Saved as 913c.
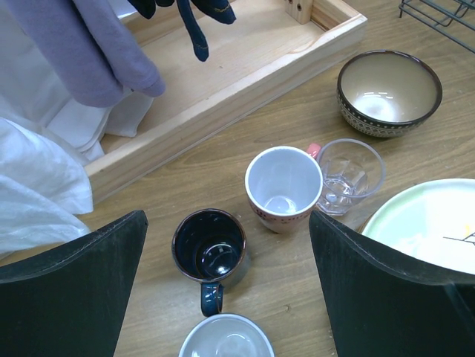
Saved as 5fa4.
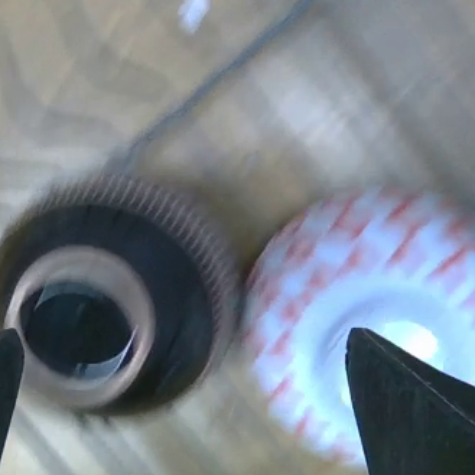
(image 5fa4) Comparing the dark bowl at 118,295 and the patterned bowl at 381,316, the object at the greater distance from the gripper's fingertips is the patterned bowl.
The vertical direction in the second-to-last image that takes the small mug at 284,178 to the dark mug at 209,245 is down.
